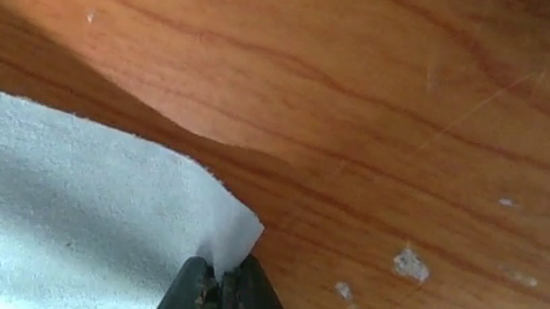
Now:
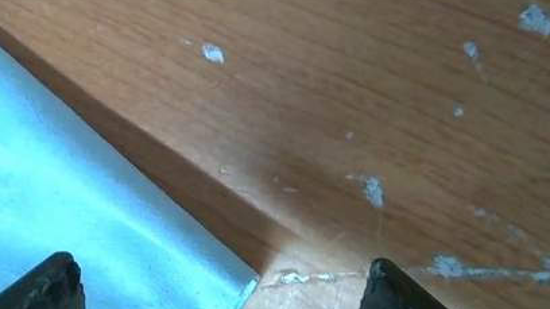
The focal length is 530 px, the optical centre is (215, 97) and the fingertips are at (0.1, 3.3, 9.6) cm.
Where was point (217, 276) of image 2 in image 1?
out of view
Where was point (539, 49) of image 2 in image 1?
[415, 294]
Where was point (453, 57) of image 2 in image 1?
[326, 297]
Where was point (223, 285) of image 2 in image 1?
out of view
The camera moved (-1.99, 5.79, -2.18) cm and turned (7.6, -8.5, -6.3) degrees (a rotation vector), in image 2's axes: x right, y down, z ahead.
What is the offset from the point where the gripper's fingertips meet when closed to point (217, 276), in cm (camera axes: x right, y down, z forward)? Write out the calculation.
In image 1: out of view, so can't triangulate
Estimated depth ≈ 13.0 cm
Right of the camera = (x - centre x) · depth / focal length = (217 - 215) · 13.0 / 530 = 0.0 cm
Down from the camera = (y - centre y) · depth / focal length = (276 - 97) · 13.0 / 530 = 4.4 cm
From the fingertips = (right, down, depth) - fingertips = (0.0, 4.4, 13.0) - (0.1, 3.3, 9.6) = (-0.1, 1.1, 3.4) cm
Would closing now pinch that exact spot? no
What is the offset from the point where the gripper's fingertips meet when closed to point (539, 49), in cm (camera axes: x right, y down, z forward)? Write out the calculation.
In image 1: (415, 294)
Lens distortion: small
Corrected for the turn = (415, 294) rotated by (-7.6, 8.5, 6.3) degrees = (497, 426)
Disparity in y = 426 - 49 = 377 px
Pixels from centre = 426 - 97 = 329 px
Depth = (focal length · move down - pixels from centre · move ahead) / disparity = (530 · 5.79 - 329 · (-2.18)) / 377 = (3068.7 - (-717.22)) / 377 = 3785.92 / 377 = 10.0 cm
Right of the camera = (x - centre x) · depth / focal length = (539 - 215) · 10.0 / 530 = 6.1 cm
Down from the camera = (y - centre y) · depth / focal length = (49 - 97) · 10.0 / 530 = -0.9 cm
From the fingertips = (right, down, depth) - fingertips = (6.1, -0.9, 10.0) - (0.1, 3.3, 9.6) = (6.0, -4.2, 0.4) cm
Would closing now pinch that exact spot? no
